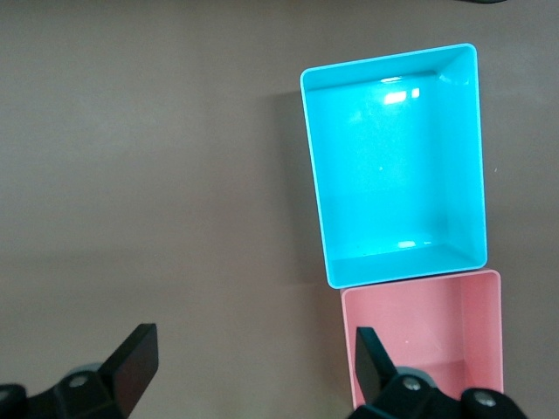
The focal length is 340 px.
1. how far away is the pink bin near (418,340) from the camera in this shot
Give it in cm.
61.7 cm.
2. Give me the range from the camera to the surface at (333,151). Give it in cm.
57.1 cm.
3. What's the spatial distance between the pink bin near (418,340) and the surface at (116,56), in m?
0.723 m.
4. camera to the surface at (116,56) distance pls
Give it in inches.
21.7 in.
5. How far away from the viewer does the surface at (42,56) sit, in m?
0.553 m.
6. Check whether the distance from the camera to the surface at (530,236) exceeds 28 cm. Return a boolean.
True
